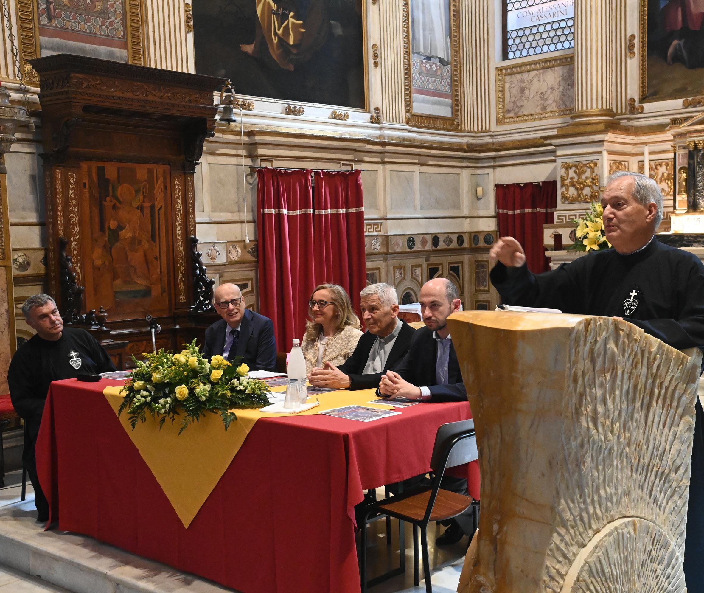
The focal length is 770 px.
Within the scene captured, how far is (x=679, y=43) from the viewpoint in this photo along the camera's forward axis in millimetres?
9875

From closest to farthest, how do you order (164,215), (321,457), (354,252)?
1. (321,457)
2. (164,215)
3. (354,252)

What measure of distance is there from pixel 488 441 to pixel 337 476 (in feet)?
5.42

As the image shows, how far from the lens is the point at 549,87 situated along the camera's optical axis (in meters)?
11.1

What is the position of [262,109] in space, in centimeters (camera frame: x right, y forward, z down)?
(-105, 906, -220)

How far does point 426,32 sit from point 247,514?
30.0ft

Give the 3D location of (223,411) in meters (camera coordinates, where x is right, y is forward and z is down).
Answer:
(-0.58, 3.48, 0.52)

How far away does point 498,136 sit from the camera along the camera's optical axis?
11648mm

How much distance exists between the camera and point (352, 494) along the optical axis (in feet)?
9.87

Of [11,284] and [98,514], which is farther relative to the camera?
[11,284]

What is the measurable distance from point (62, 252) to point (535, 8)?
795cm

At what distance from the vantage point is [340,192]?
979 cm

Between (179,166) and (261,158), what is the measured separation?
1486mm

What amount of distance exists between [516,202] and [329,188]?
3.27m

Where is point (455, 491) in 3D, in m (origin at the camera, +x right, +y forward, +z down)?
(0.53, 3.97, 1.00)

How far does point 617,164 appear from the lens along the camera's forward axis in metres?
10.2

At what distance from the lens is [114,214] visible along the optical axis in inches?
282

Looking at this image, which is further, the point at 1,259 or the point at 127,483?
the point at 1,259

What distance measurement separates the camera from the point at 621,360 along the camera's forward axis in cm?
148

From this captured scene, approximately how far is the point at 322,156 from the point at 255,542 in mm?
6794

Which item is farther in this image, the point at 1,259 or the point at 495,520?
the point at 1,259

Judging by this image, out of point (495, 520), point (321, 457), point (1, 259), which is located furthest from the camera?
point (1, 259)

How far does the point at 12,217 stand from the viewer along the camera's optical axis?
263 inches
